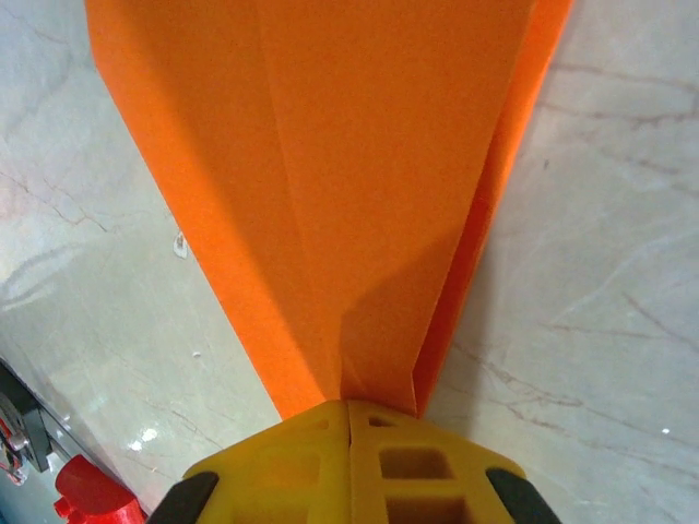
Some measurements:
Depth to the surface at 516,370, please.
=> Around 67mm.
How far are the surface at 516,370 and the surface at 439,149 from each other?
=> Somewhere around 36mm.
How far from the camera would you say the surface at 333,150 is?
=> It's 67mm away.
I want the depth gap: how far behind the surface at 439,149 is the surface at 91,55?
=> My estimate is 42mm.
